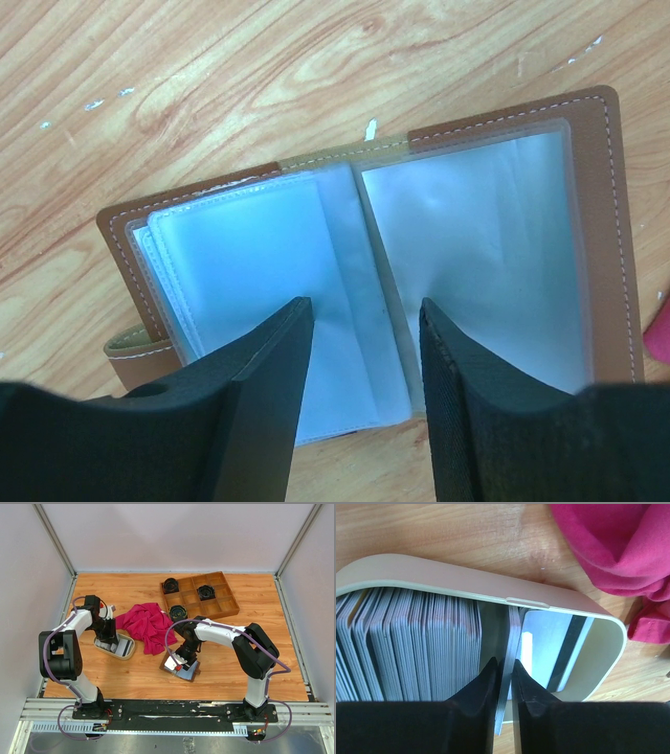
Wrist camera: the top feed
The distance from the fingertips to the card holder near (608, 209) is 3.2 in.
